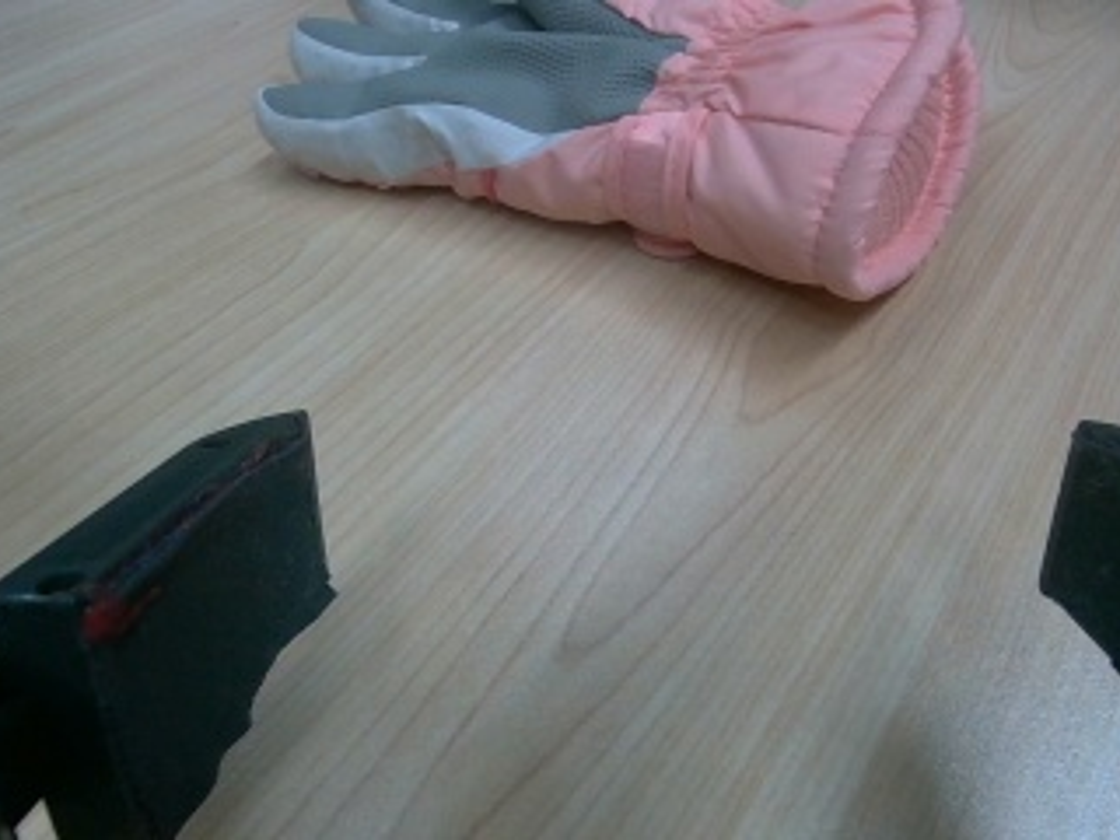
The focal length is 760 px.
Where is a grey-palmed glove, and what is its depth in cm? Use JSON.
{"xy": [642, 113], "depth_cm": 17.2}
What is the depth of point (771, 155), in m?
0.154
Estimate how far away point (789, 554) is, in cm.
13.1
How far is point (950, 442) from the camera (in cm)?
14.4
